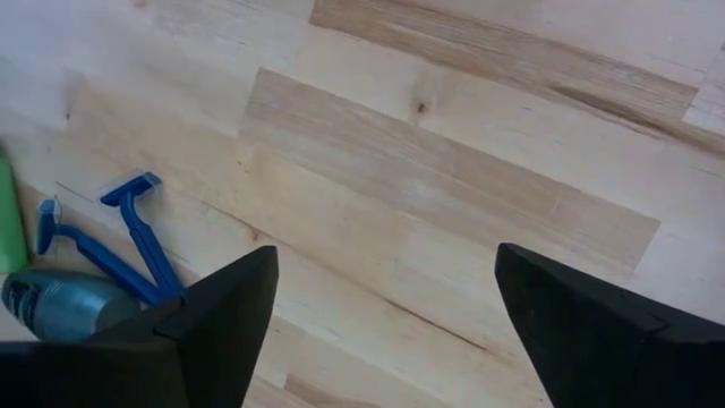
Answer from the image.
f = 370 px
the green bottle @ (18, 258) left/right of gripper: Left.
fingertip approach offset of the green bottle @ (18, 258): 5 in.
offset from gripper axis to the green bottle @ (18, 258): Left by 10 in and down by 3 in.
